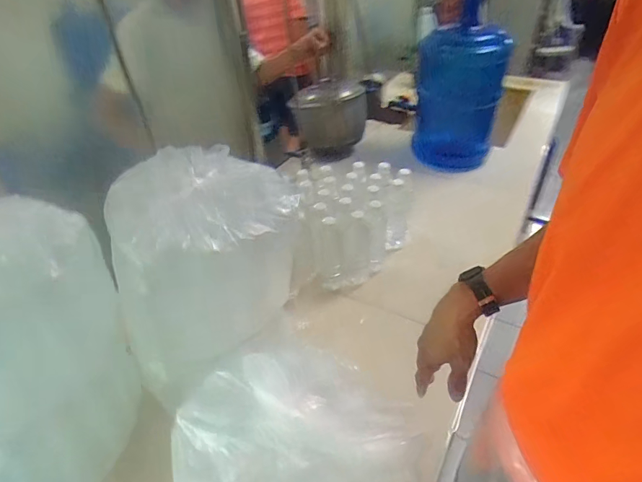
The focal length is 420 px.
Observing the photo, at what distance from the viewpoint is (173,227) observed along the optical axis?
0.504 metres

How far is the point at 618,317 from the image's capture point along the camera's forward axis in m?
0.252

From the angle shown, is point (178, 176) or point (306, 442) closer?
point (306, 442)

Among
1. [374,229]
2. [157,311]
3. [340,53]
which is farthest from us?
[340,53]

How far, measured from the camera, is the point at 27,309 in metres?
0.459

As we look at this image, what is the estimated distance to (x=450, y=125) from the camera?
4.357 feet

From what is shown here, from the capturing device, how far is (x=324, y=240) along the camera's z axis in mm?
871

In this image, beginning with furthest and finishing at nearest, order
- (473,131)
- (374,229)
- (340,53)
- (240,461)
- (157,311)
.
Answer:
(340,53), (473,131), (374,229), (157,311), (240,461)

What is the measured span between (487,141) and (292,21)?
1.500 m

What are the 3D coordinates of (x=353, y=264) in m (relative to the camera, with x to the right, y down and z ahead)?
(0.070, 0.051, 0.928)

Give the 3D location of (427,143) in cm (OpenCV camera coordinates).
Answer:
(34.0, -31.0, 135.6)

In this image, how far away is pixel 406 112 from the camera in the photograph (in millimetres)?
1747

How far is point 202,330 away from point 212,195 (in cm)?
18.3

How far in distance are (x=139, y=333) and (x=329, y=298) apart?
468mm

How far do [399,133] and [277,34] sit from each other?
1.303m

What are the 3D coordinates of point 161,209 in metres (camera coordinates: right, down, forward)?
(-0.195, -0.039, 0.521)

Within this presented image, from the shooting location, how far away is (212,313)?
1.857 feet

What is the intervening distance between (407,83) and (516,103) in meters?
0.791

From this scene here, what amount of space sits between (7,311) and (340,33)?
1.586m

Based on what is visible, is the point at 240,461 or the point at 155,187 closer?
the point at 240,461

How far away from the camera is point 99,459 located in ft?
1.903

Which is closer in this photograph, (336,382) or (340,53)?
(336,382)

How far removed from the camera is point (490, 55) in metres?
1.200
